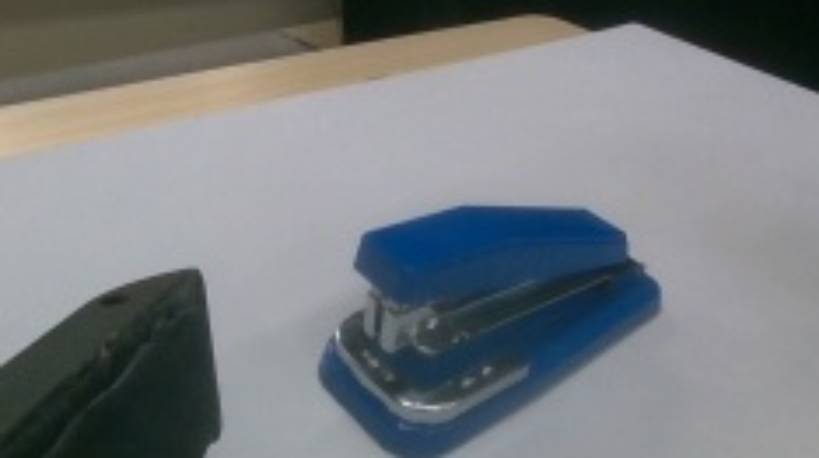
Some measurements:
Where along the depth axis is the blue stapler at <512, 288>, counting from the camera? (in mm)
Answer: It's 255 millimetres away.
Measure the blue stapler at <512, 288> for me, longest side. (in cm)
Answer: Probably 11.4 centimetres.
